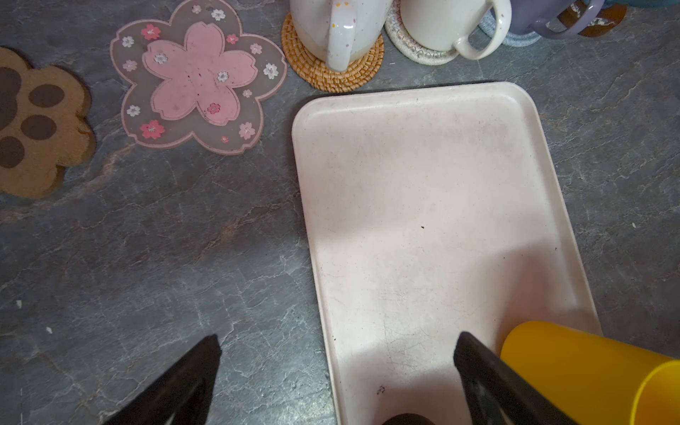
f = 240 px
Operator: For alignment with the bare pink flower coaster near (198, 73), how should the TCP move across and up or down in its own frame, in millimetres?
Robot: 128 left; 95 up
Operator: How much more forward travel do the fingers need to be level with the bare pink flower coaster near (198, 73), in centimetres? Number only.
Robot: 19.6
